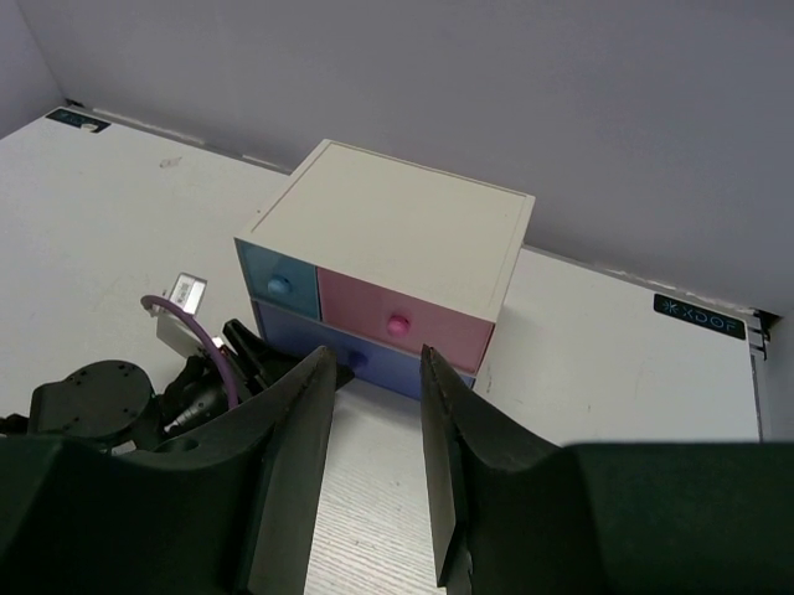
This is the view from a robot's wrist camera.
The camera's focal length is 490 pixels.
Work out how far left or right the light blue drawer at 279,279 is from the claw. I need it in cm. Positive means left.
9.8
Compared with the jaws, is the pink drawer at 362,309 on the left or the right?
left
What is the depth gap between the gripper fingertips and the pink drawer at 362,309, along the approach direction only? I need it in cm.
18.0
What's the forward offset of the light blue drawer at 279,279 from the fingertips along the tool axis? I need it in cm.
20.5
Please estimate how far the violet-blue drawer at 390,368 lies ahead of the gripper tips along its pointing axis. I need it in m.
0.172
